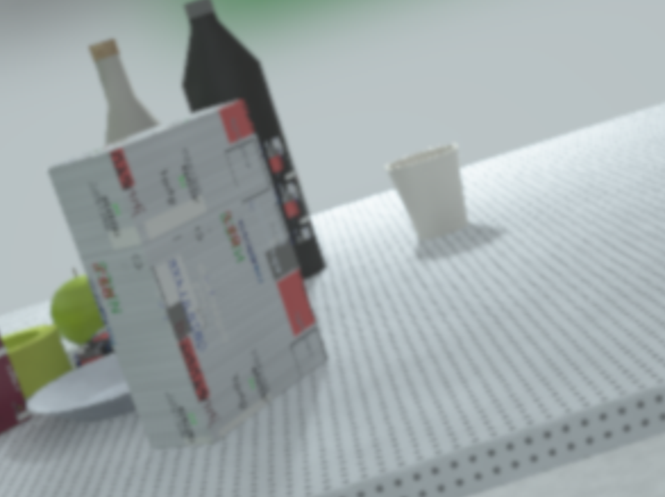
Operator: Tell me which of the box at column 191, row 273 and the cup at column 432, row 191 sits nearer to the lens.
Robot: The box
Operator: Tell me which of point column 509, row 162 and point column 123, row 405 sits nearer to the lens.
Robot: Point column 123, row 405
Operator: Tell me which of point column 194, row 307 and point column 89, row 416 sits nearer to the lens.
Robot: Point column 194, row 307
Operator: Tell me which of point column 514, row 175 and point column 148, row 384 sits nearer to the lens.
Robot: Point column 148, row 384
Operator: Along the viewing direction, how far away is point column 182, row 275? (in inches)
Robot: About 35.3 in
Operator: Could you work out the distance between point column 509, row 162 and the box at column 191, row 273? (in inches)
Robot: About 34.8 in
